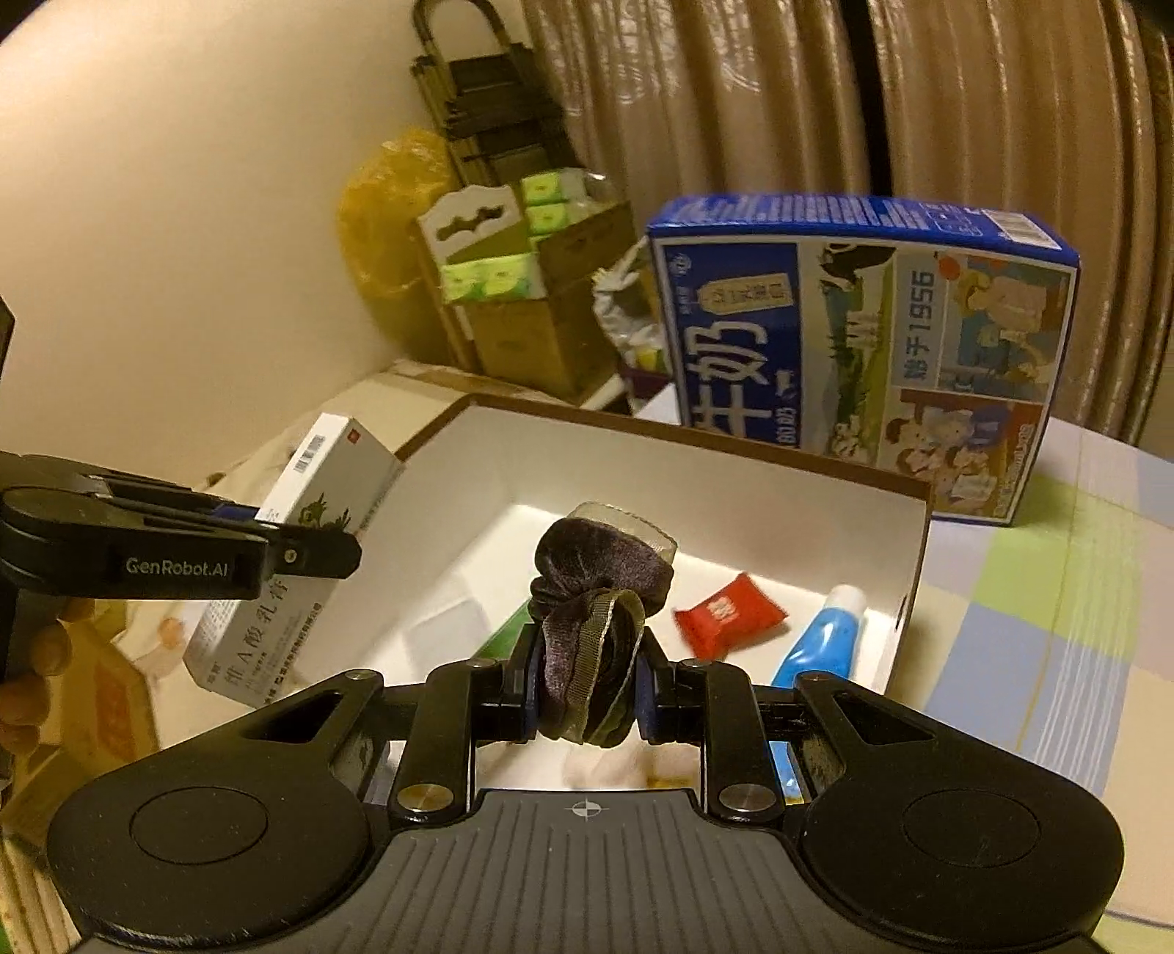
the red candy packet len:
5.9 centimetres
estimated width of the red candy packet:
3.8 centimetres
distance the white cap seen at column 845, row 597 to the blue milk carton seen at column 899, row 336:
16.8 centimetres
